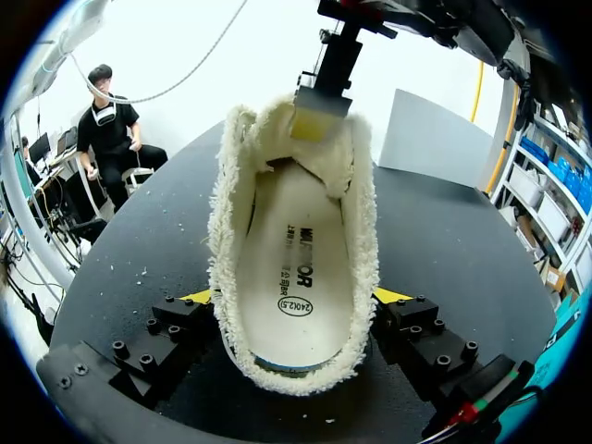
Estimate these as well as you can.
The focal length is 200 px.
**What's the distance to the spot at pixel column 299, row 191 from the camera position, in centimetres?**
14.1cm

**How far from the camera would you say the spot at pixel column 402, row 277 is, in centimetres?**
13.7cm

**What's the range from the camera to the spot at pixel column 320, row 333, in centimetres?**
7.7cm

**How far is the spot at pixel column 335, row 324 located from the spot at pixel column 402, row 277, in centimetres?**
8.9cm

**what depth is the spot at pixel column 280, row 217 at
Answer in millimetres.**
132mm

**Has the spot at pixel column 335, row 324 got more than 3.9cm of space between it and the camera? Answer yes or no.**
yes

